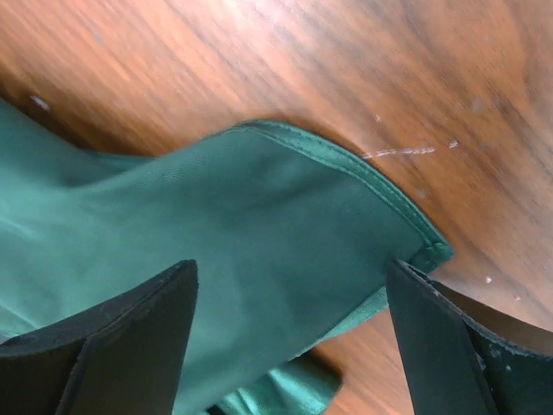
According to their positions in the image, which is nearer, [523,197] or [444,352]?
[444,352]

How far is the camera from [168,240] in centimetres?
17.7

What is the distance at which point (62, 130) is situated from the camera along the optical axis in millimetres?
192

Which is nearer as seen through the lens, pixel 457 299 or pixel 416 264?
pixel 457 299

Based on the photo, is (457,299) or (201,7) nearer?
(457,299)

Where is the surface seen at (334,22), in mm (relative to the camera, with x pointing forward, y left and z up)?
(118, -18, 56)

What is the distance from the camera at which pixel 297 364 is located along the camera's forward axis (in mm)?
193

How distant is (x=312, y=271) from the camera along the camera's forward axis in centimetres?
15.8

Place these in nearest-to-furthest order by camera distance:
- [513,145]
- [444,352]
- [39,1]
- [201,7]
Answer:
[444,352]
[513,145]
[201,7]
[39,1]

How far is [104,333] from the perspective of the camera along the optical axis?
0.260 ft

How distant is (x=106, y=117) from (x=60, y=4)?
0.045 metres

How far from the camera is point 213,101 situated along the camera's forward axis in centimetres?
14.8

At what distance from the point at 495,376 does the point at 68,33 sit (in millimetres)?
186

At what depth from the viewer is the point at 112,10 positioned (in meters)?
0.149

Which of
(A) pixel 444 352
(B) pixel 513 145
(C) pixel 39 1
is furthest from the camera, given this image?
(C) pixel 39 1

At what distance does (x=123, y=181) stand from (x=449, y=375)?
0.145m

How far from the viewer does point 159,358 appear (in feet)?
0.353

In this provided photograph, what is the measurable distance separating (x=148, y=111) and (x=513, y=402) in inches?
6.13

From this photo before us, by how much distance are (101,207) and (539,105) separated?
17.4 cm

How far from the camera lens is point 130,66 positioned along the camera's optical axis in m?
0.157

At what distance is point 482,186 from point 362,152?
0.131 feet

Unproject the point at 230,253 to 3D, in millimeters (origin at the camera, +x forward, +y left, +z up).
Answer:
(168, 20, -20)

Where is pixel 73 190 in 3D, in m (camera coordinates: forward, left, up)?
(0.180, 0.092, 0.008)
